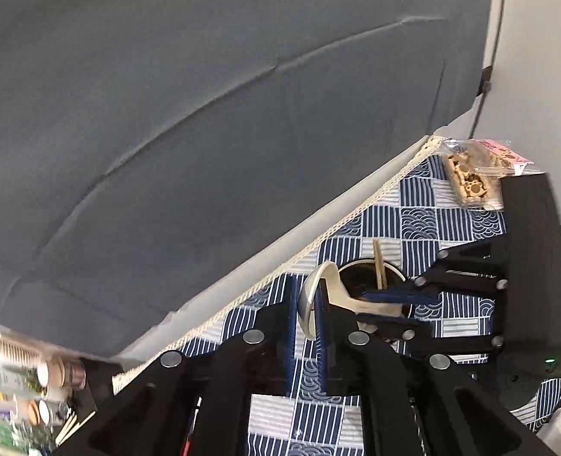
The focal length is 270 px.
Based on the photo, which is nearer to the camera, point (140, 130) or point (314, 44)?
point (140, 130)

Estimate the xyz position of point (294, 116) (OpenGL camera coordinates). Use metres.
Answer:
(0.016, 0.139, -0.311)

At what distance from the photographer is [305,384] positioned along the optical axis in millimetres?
371

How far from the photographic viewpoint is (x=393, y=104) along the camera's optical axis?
39.3cm

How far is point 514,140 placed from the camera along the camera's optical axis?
53.8cm

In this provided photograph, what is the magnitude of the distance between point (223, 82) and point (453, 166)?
0.472 m

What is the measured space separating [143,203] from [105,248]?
8.5 centimetres

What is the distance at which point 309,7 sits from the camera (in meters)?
0.204

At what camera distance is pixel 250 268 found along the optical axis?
499 mm

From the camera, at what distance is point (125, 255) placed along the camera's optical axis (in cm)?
31.5

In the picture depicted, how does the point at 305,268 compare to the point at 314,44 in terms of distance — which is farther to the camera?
the point at 305,268

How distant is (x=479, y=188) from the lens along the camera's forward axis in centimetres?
41.2

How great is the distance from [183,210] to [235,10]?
24.0 cm

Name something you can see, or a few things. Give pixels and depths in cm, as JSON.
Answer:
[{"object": "cup", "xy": [365, 276], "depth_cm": 29.9}]

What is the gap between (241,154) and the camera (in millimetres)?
312

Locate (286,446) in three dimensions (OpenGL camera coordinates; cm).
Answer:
(0.0, -35.5, -32.1)

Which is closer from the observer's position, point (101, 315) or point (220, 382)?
point (220, 382)

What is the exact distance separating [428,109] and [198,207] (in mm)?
492
